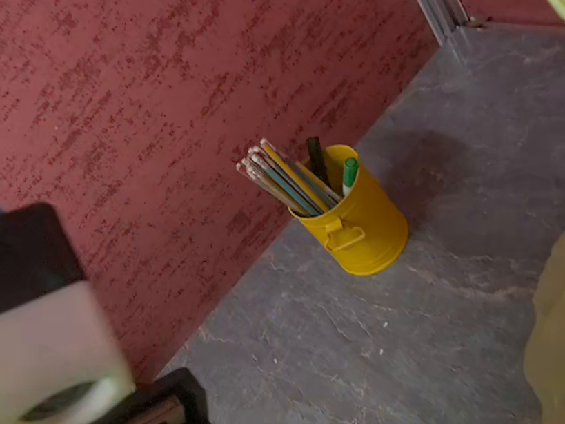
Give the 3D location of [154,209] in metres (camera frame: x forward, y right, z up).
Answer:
(0.645, -0.186, 0.003)

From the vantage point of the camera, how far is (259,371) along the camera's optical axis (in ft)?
1.896

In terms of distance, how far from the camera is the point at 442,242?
0.535 meters

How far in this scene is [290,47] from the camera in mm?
661

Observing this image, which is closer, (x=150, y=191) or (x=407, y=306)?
(x=407, y=306)

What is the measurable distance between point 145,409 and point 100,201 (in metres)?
0.491

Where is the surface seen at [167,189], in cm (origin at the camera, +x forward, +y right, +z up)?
(64.6, -16.6, 2.9)

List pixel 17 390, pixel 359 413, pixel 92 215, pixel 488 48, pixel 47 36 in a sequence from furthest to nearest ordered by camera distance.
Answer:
1. pixel 488 48
2. pixel 92 215
3. pixel 47 36
4. pixel 359 413
5. pixel 17 390

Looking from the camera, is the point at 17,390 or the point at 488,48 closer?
the point at 17,390

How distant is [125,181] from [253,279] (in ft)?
0.741

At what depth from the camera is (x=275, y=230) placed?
0.765 metres

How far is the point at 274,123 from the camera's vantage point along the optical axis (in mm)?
691

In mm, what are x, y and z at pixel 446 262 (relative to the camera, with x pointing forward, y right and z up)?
(517, 166, -50)

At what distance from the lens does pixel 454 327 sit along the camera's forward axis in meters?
0.473

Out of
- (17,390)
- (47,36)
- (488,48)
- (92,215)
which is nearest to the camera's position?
(17,390)

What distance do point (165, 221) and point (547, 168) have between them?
1.506ft

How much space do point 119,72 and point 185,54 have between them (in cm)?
8.7

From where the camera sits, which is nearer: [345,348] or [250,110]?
[345,348]

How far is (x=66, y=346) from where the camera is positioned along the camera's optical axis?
92 millimetres

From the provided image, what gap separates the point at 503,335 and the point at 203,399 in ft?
1.157

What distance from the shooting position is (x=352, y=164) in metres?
0.495

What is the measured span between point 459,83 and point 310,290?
1.042 ft

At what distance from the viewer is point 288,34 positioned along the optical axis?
2.144 ft
